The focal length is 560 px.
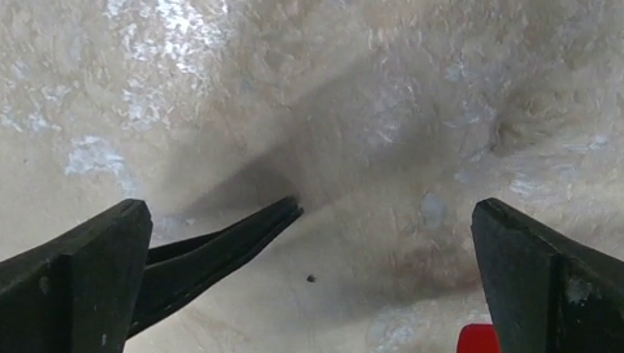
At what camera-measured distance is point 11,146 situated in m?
0.220

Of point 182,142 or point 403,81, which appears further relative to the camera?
point 182,142

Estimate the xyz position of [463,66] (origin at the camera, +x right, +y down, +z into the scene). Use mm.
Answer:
(39, -28, 142)

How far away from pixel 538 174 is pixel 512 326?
0.052 m

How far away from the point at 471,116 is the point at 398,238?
56 mm

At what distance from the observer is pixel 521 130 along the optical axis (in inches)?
5.87

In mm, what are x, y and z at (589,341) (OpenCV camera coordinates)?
(44, 26, 89)

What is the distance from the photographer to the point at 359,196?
7.18 inches

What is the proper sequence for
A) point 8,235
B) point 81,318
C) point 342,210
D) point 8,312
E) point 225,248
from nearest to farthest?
1. point 8,312
2. point 81,318
3. point 225,248
4. point 342,210
5. point 8,235

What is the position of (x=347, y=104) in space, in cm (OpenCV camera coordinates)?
(1.0, -2.1, 16.0)

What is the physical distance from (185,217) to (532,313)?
0.459 feet

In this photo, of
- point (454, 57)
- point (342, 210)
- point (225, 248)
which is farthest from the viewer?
point (342, 210)

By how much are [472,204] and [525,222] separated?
4.9 cm

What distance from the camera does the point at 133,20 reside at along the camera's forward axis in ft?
0.532

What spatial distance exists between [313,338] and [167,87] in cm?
12.9

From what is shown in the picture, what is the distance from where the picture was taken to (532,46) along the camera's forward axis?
0.436 feet

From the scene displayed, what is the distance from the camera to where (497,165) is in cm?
15.9

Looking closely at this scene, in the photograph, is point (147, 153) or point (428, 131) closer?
point (428, 131)

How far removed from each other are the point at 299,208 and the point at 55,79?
9.4 centimetres

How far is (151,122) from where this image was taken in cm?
18.8

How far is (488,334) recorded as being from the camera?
0.169 m

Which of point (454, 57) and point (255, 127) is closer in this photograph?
point (454, 57)

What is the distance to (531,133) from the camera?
5.86 inches
